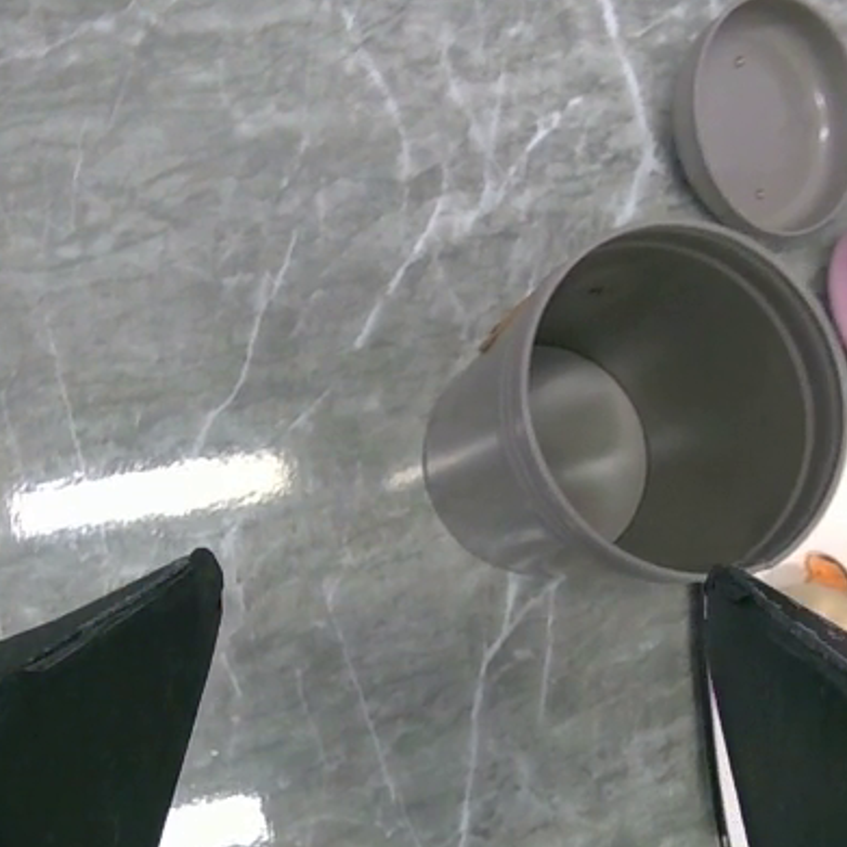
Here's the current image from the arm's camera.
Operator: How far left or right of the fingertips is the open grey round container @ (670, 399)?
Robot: 7.9 cm right
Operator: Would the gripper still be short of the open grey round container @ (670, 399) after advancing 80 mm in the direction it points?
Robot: yes
